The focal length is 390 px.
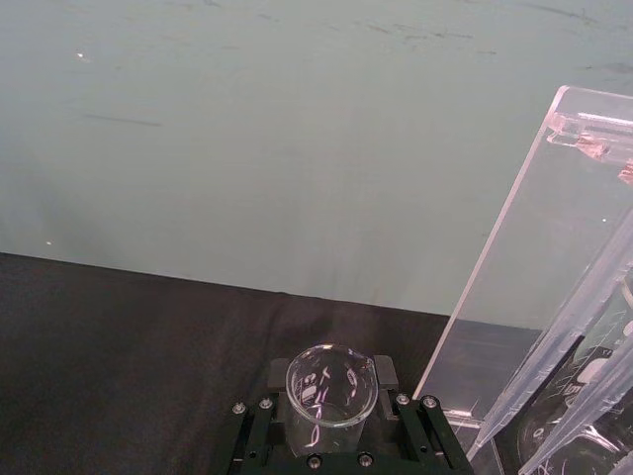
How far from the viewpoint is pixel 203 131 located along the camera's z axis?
59.7 centimetres

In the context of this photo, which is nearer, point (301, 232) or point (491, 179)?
point (491, 179)

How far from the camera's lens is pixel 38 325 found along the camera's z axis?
0.244m

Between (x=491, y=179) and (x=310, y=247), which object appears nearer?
(x=491, y=179)

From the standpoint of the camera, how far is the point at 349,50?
1.683ft

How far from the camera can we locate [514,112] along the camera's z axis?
534mm

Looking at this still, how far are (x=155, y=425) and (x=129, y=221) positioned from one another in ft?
1.905

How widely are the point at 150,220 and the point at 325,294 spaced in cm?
36.1

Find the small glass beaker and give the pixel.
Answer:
(331, 387)

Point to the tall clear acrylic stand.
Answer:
(534,287)

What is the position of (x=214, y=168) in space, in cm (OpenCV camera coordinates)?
(-16.4, -11.4, 63.4)

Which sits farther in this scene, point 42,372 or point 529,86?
point 529,86

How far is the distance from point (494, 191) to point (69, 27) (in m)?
0.656

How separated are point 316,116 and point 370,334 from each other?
386mm

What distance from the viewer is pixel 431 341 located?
0.278 m

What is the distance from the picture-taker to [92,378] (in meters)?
0.220

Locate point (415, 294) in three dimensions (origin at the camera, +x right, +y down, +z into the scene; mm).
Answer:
(197, 109, 762)

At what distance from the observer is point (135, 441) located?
19.7cm

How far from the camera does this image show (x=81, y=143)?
0.624 m
